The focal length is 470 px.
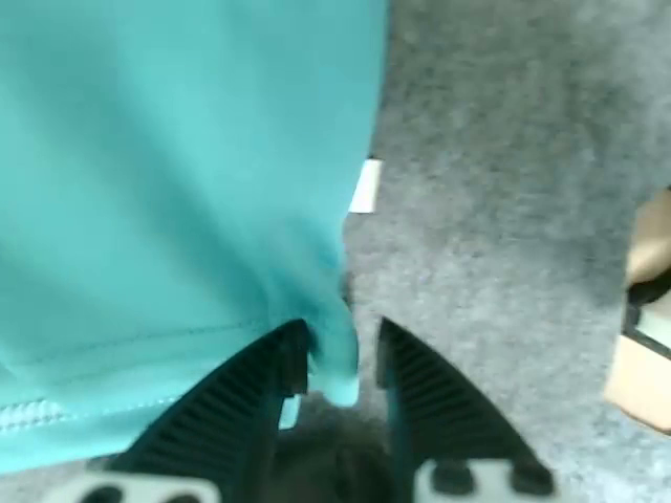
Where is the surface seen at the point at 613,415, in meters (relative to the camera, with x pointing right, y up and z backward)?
(0.112, -0.065, -0.189)

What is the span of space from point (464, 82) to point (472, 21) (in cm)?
1.4

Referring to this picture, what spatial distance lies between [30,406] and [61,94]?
76 mm

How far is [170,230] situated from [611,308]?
5.80 inches

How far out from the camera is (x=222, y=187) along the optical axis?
11.1cm

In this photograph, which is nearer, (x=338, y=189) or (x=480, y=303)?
(x=338, y=189)

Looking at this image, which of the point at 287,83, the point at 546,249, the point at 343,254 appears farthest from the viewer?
the point at 546,249

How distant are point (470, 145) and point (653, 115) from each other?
0.192ft

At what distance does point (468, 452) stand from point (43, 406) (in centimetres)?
10.3

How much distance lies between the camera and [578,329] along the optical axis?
0.165 m

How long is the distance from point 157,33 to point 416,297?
9.6cm

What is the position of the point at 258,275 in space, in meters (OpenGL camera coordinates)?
(-0.019, -0.006, -0.122)

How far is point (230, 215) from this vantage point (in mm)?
114

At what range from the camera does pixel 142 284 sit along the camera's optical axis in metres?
0.116

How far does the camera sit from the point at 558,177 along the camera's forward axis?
0.138m

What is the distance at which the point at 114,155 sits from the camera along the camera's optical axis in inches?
4.09

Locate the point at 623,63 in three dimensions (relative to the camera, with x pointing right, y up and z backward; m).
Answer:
(0.078, 0.051, -0.128)

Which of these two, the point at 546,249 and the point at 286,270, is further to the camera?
the point at 546,249

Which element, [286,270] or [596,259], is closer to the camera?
[286,270]

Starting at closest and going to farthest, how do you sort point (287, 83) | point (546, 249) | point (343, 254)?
point (287, 83) < point (343, 254) < point (546, 249)

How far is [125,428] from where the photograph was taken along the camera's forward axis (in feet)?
0.412

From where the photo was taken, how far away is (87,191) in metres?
0.105

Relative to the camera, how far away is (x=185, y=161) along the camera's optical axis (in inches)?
4.24
